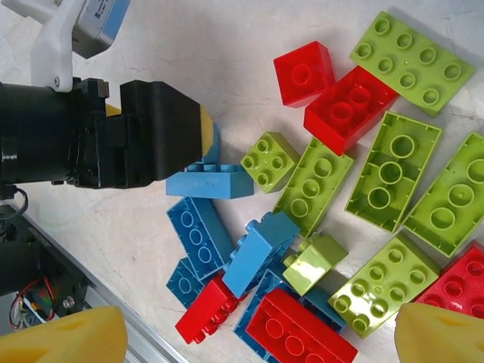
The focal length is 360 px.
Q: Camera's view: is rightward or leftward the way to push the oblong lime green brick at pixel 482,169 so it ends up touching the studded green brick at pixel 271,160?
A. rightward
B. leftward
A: B. leftward
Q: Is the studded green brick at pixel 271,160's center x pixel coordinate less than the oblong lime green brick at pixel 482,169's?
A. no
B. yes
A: B. yes
